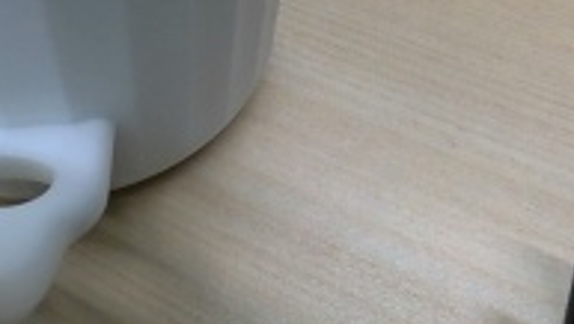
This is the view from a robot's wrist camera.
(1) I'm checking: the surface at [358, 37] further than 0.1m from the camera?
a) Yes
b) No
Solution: a)
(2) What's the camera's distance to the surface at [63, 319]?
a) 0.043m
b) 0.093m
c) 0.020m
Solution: b)
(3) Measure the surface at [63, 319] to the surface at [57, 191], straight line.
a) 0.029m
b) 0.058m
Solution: a)
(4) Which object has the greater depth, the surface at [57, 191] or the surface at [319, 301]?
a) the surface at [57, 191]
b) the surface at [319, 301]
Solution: b)
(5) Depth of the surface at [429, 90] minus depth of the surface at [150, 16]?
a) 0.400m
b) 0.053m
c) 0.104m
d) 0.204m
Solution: b)
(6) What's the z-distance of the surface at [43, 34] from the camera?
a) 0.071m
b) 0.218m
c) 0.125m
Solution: a)
